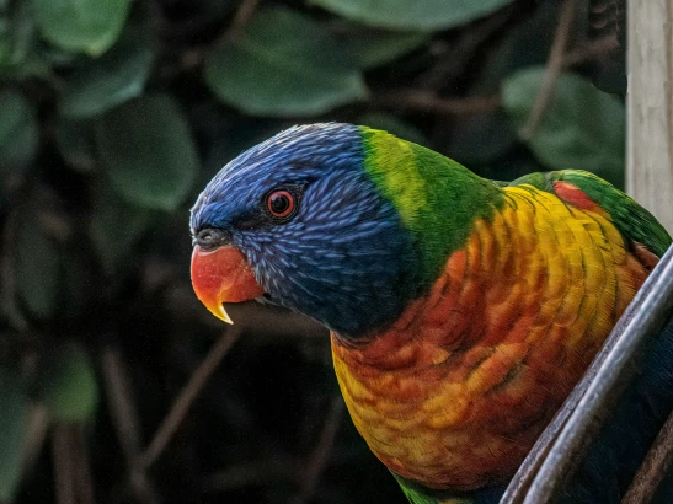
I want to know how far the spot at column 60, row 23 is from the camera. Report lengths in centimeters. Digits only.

47.3

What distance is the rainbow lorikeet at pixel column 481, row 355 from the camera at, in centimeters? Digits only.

34.0

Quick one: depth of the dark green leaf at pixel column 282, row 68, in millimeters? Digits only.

493

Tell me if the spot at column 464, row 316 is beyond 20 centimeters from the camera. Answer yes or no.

yes

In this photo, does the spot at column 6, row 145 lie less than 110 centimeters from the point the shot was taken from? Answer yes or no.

yes

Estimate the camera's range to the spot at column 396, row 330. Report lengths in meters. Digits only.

0.344

